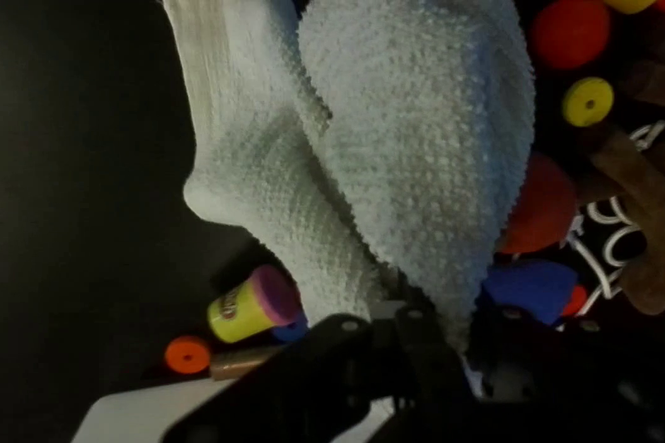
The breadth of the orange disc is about 4 centimeters.
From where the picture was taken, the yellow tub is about 35 centimeters away.
